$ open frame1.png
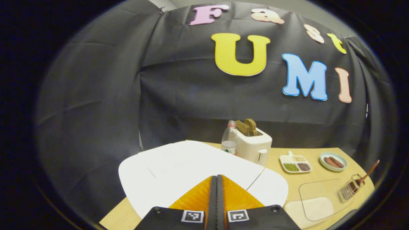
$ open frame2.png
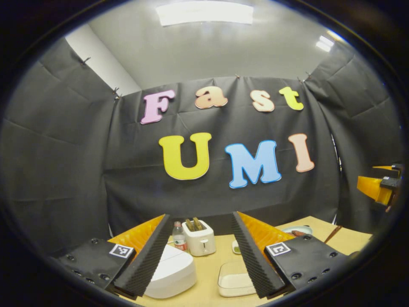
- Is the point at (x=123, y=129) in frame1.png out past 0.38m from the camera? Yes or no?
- Yes.
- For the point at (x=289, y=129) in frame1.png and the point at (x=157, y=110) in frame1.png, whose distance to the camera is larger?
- The point at (x=157, y=110) in frame1.png, by depth.
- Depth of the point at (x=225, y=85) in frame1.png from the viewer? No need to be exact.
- 0.66m.
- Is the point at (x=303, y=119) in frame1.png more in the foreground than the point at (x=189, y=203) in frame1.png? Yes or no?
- No.
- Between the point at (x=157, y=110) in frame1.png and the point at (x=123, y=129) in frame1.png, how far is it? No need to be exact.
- It comes to 0.29m.
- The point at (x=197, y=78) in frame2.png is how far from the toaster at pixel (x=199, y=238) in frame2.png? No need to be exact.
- My estimate is 2.91m.
